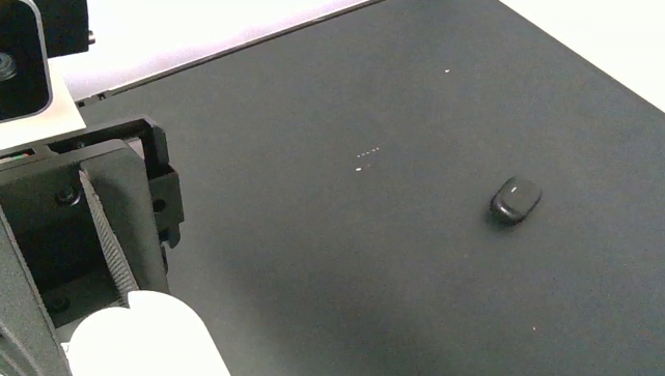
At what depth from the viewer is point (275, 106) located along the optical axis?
59.3cm

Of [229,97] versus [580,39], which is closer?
[229,97]

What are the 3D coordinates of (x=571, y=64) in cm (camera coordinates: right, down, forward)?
(34.0, -17.7, 67.9)

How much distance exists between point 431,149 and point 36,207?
0.480 meters

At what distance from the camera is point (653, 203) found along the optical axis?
53.4cm

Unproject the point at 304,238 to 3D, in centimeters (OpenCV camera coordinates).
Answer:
(-3.1, 5.4, 47.7)

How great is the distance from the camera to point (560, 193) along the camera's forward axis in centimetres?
53.5

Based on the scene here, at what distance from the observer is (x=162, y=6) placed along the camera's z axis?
605mm

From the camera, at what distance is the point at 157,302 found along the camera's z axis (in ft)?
0.422

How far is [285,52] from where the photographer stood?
0.662 m

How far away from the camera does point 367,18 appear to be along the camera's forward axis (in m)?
0.725

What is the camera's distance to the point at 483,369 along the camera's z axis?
0.408 meters

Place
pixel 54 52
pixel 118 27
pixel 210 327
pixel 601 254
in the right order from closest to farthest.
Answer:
1. pixel 54 52
2. pixel 210 327
3. pixel 601 254
4. pixel 118 27

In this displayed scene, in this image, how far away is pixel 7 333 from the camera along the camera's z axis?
0.112 m

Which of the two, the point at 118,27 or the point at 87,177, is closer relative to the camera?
the point at 87,177

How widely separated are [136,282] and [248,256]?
0.326 m

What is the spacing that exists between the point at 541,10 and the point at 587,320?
493 mm

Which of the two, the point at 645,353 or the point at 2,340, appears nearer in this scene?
the point at 2,340

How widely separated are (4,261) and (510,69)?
0.672m

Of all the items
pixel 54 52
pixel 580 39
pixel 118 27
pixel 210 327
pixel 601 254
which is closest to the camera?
pixel 54 52

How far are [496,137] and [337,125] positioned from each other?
19.9 cm

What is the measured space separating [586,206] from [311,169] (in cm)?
31.2

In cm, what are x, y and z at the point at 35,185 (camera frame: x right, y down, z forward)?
(-9.4, -0.1, 13.5)
